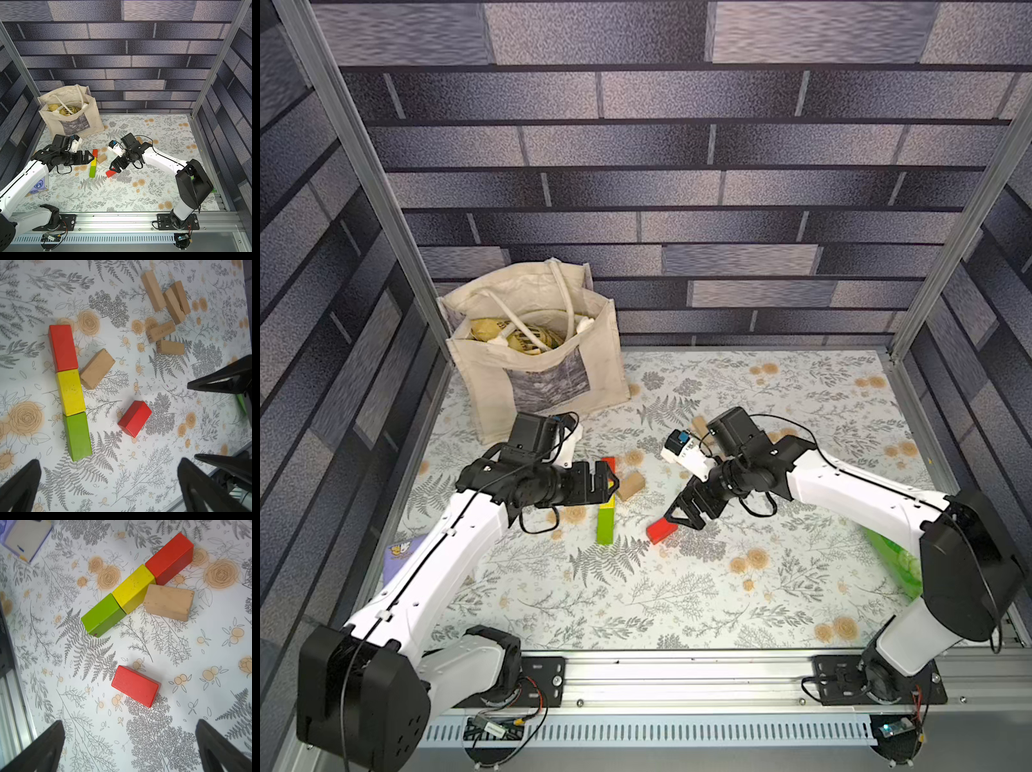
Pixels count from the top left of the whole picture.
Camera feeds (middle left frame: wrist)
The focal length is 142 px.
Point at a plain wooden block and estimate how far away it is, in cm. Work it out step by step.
Location: (96, 368)
Endpoints: (83, 384), (110, 354)
Span in the image = sqrt((110 - 83)^2 + (384 - 354)^2) = 40 px
Real span ≈ 6.3 cm
Depth = focal length * real span / span in the image = 142 * 6.3 / 40 = 22.4 cm
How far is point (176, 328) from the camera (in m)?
0.35
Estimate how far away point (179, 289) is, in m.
0.33
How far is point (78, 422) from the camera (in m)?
0.20
